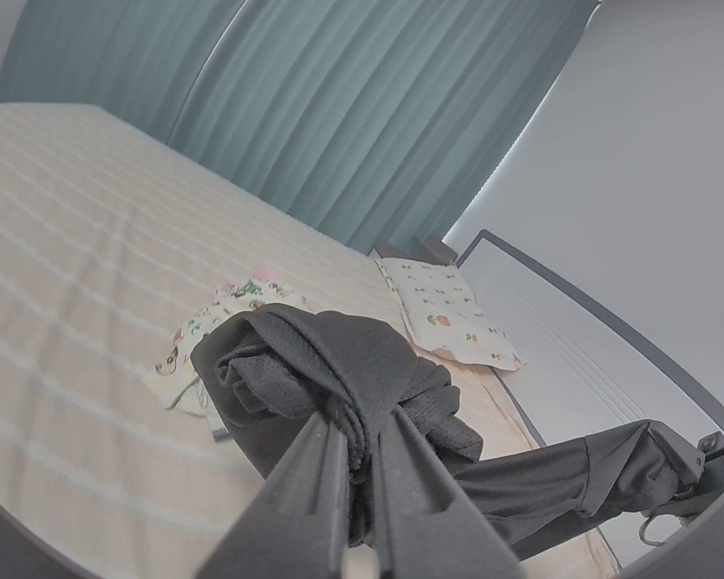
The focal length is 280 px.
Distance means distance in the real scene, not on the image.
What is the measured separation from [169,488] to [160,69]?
1806 millimetres

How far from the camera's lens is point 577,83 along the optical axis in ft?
3.681

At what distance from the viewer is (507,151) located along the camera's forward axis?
1515mm

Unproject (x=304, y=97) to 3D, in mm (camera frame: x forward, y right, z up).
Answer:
(1244, -300, 990)

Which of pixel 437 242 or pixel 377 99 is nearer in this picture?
pixel 377 99

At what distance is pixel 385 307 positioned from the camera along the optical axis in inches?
38.28

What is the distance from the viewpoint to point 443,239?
69.29 inches

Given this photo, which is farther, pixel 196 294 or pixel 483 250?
pixel 483 250

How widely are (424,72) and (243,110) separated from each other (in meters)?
1.001

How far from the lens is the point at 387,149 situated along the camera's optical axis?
4.760 feet

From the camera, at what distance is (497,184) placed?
1489 mm

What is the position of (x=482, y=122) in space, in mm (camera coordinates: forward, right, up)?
(1428, 728, 983)

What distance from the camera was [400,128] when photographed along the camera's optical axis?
4.599 feet

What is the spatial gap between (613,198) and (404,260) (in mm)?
939

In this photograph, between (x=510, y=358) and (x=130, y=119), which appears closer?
(x=510, y=358)

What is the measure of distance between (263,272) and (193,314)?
0.225 meters

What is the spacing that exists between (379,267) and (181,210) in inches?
34.83

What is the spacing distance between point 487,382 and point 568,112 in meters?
1.469

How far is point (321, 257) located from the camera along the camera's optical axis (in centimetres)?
101.2

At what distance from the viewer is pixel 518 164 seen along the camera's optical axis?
4.554 ft

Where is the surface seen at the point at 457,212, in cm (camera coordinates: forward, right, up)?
(170.3, 60.9, 48.4)

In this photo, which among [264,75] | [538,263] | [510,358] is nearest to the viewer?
[510,358]

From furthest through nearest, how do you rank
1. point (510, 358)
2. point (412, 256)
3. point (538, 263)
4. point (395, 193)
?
point (412, 256), point (395, 193), point (538, 263), point (510, 358)
